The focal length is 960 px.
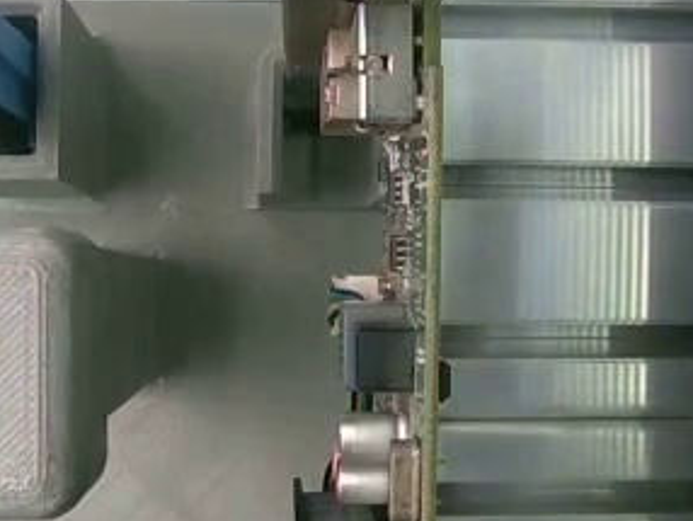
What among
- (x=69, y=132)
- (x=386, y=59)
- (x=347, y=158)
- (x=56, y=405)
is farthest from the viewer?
(x=347, y=158)

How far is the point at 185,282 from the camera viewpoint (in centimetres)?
22.9

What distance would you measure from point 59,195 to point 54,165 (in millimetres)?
30

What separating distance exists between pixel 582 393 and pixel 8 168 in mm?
148

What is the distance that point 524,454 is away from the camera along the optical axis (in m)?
0.241

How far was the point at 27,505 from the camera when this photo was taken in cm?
8.9

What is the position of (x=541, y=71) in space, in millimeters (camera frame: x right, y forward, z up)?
(48, 243, 47)

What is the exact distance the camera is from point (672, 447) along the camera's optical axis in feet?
0.800

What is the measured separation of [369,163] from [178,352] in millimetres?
64

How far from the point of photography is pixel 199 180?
230 mm

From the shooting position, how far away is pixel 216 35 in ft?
0.762

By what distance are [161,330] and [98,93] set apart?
5.7 centimetres

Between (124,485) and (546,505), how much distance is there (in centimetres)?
10.6

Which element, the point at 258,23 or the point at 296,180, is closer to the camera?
the point at 296,180

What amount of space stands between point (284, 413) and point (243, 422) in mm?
10

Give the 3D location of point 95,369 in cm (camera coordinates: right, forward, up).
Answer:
(-2.7, 9.9, -1.2)

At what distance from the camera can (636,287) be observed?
24.3 centimetres

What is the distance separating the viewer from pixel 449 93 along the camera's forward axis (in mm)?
241

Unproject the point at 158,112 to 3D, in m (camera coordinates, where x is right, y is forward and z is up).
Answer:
(-0.045, 0.230, 0.035)

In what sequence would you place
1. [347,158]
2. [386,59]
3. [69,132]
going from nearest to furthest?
[386,59] → [69,132] → [347,158]

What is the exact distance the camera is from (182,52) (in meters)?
0.231

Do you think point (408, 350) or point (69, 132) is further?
point (69, 132)

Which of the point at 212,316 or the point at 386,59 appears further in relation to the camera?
the point at 212,316
